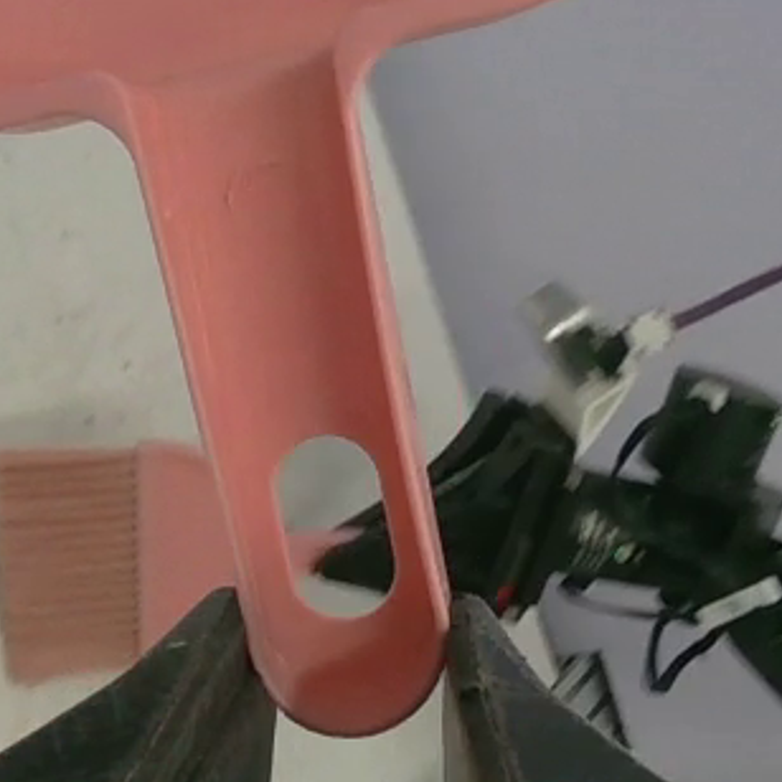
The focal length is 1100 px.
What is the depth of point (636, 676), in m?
0.92
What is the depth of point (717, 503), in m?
0.54
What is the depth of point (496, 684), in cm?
10.6
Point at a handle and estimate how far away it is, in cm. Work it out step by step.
Position in the image: (250, 158)
Endpoints: (230, 76), (358, 734)
Span in pixels = √((358 − 230)² + (734 − 76)²) = 670 px
True span ≈ 7.8 cm
Distance = focal length × true span ÷ span in pixels = 1100 × 7.8 ÷ 670 = 12.8 cm
